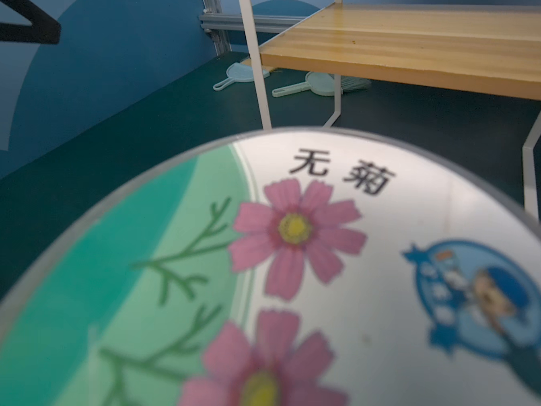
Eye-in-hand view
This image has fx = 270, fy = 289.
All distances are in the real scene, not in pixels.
1. Based on this photo, what's the distance between the spot at pixel (72, 18) and the spot at pixel (535, 159)?
31.6 inches
2. Could you figure out which of the spot at pixel (25, 91) and the spot at pixel (28, 263) is farther away?
The spot at pixel (25, 91)
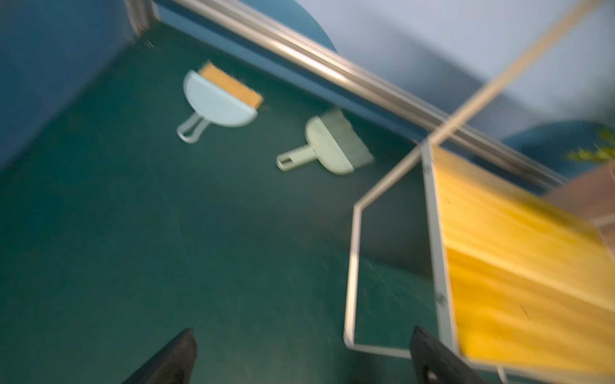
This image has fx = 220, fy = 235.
3. Based on this photo, what's the distance between the spot at pixel (108, 293) and the spot at pixel (523, 254)?
16.9 inches
4. Could you figure out which of the spot at pixel (213, 258) and the spot at pixel (387, 67) is farther away?
The spot at pixel (387, 67)
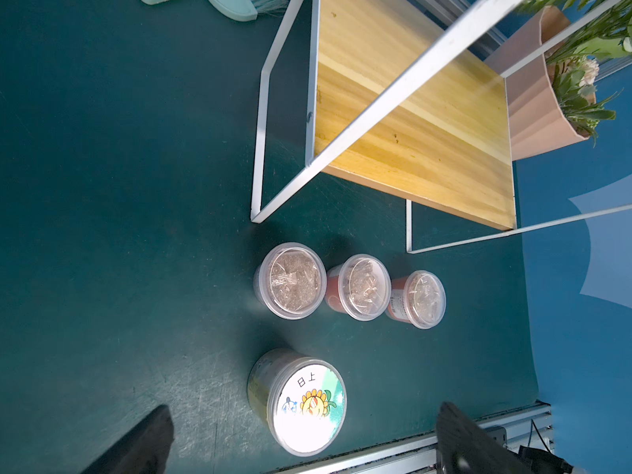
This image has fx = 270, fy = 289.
5. Based on this photo, what's the distance between the spot at pixel (205, 395) and the spot at pixel (564, 427)?
31.1 inches
6. Could you figure out which of the spot at pixel (564, 427) and the spot at pixel (220, 363) is farther away?
The spot at pixel (564, 427)
